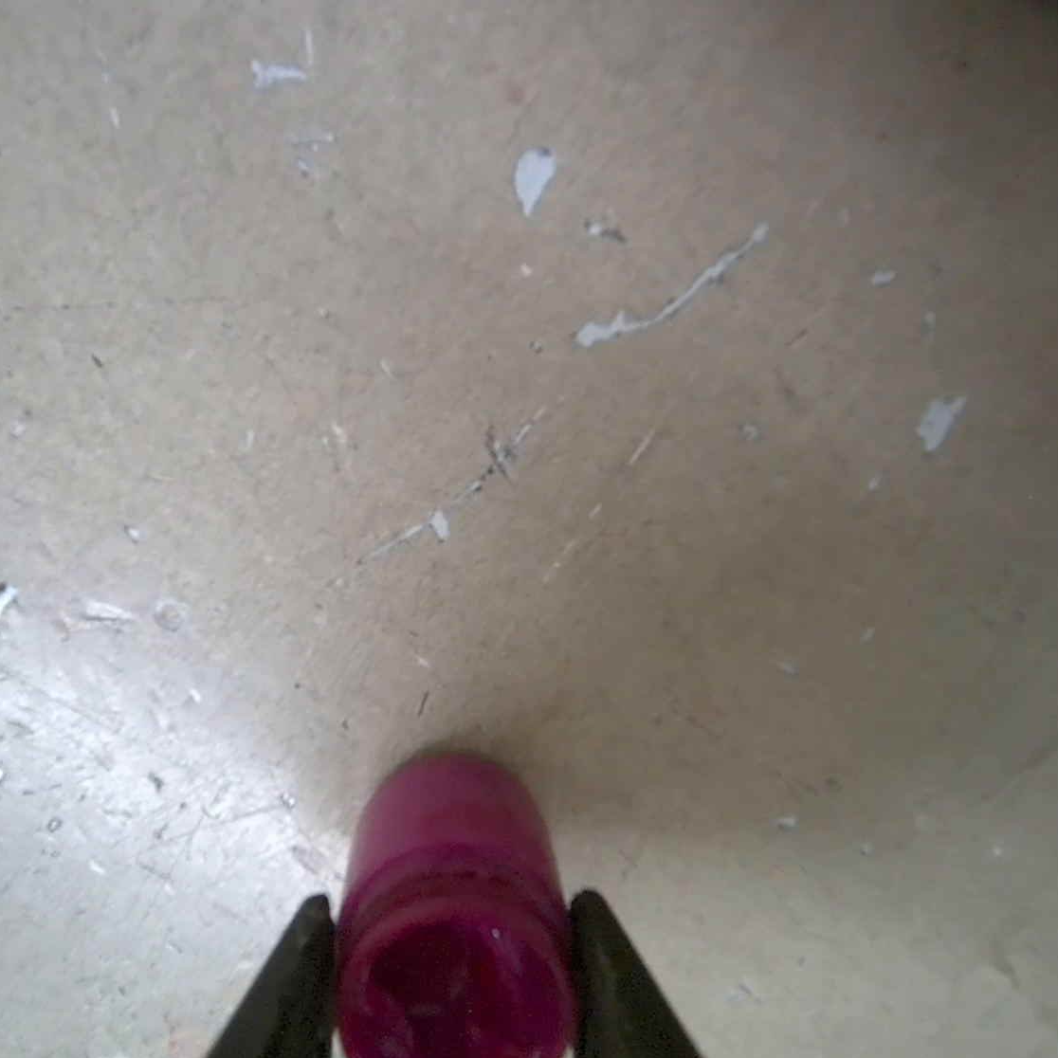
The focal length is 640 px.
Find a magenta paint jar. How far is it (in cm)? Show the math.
Position in the image: (453, 926)
Opposite edges: (338, 936), (569, 936)
Size in pixels = 569 - 338 = 231 px
Real size ~ 2.9 cm
Distance from the camera = focal length * real size / size in pixels = 640 * 2.9 / 231 = 8.0 cm
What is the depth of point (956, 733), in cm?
11.0
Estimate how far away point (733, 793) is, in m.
0.111
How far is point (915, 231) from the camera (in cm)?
9.3
